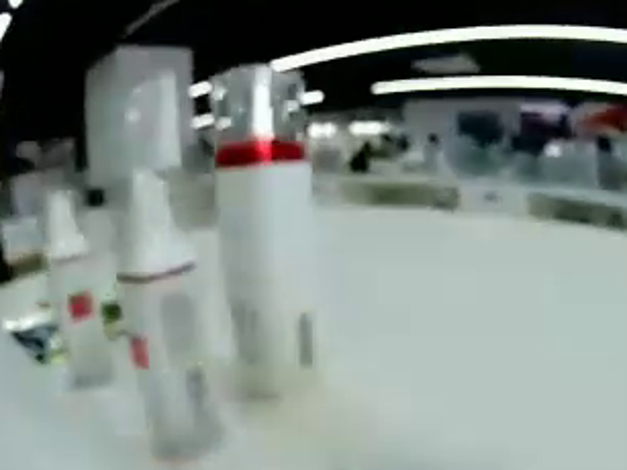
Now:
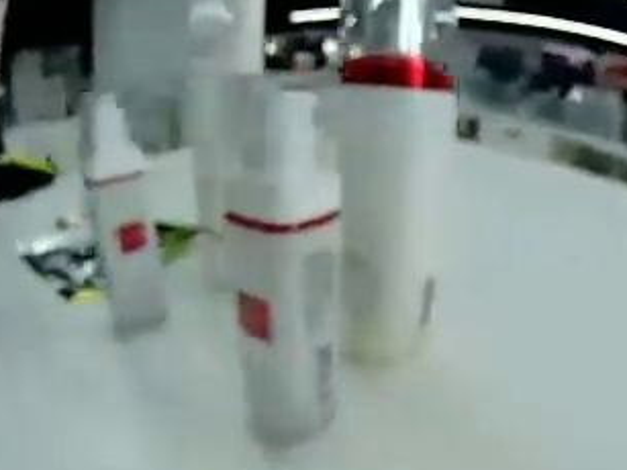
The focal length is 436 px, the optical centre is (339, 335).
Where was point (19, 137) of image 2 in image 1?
[17, 229]
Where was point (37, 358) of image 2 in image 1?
[11, 407]
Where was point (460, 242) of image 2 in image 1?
[391, 298]
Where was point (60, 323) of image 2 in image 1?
[30, 381]
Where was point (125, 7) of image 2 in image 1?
[115, 98]
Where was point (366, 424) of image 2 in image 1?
[256, 447]
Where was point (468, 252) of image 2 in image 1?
[397, 305]
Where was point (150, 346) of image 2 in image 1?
[99, 394]
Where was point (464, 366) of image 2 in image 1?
[359, 399]
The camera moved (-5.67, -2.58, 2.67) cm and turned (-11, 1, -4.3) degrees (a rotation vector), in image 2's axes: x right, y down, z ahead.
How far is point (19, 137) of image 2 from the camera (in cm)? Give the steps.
Same point in image 1: (17, 229)
Lens distortion: too large to triangulate
Depth by eye ≈ 153.1 cm
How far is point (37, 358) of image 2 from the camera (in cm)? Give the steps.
Same point in image 1: (11, 407)
Lens distortion: too large to triangulate
Depth by eye ≈ 20.2 cm
